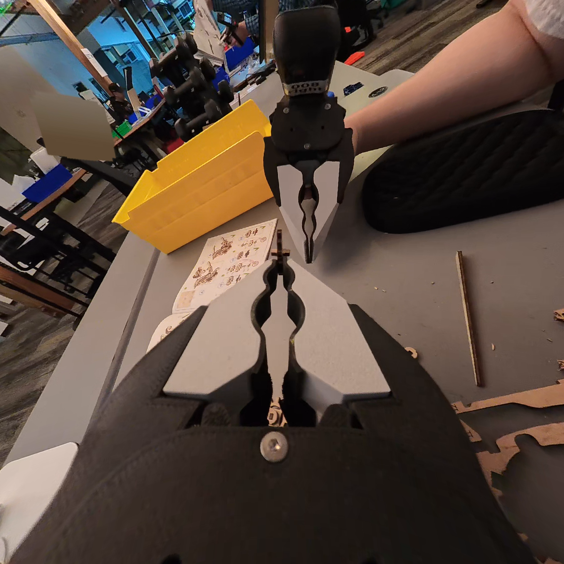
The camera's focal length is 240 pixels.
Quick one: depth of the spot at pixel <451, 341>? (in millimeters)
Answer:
~167 millimeters
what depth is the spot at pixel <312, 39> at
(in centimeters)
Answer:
~15.4 centimeters
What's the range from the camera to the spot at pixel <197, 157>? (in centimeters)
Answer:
~51.6 centimeters
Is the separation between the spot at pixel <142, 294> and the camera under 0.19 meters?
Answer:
no
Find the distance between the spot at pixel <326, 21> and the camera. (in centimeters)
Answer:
~15.0 centimeters
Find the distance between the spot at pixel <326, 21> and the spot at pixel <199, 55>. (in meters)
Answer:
~2.049 meters
